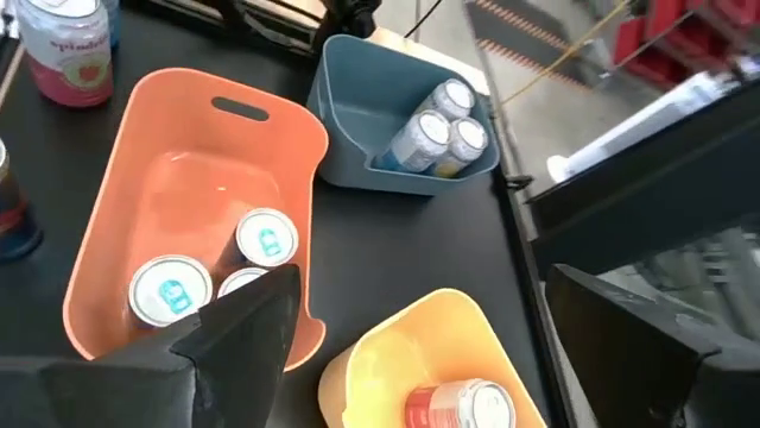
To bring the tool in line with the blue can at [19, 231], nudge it left.
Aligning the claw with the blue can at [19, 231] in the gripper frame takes 0.30 m to the left and 0.06 m down.
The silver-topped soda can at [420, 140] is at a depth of 0.51 m.
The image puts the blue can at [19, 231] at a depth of 0.31 m.
